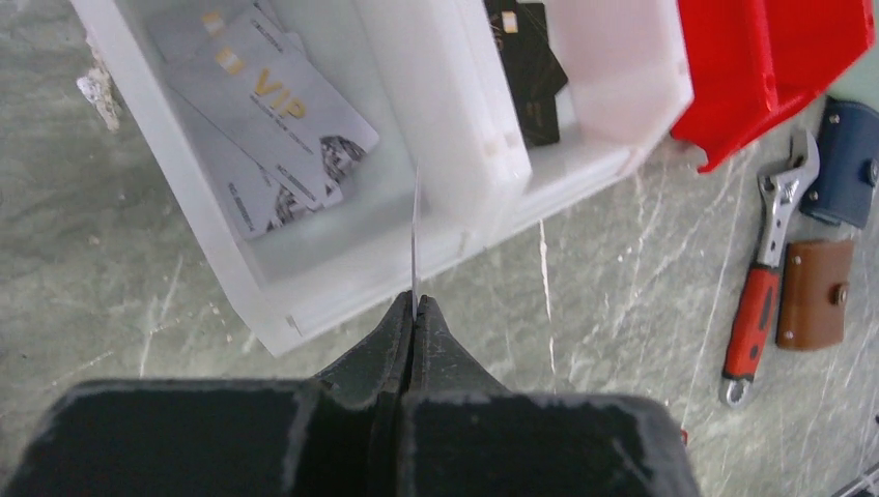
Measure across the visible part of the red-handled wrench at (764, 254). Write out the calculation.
Physical size ≈ 25.1 cm
Edge pixels: (722, 398), (801, 129)
Size in the image = √((801 - 722)² + (398 - 129)²) = 280 px
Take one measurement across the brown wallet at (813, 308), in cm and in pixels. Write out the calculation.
Physical size ≈ 10.5 cm
Edge pixels: (808, 350), (821, 242)
Size in the image = √((821 - 808)² + (350 - 242)²) = 109 px
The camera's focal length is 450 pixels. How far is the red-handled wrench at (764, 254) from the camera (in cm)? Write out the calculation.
Distance = focal length × physical size / size in the image = 450 × 25.1 / 280 = 40.3 cm
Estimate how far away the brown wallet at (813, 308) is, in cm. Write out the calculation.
Distance = focal length × physical size / size in the image = 450 × 10.5 / 109 = 43.3 cm
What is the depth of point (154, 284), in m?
0.211
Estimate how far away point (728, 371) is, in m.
0.400
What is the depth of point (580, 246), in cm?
31.7
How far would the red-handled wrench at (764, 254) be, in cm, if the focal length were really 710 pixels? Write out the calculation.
Distance = focal length × physical size / size in the image = 710 × 25.1 / 280 = 63.6 cm
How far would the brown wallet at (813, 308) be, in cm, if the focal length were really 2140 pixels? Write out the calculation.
Distance = focal length × physical size / size in the image = 2140 × 10.5 / 109 = 206.1 cm
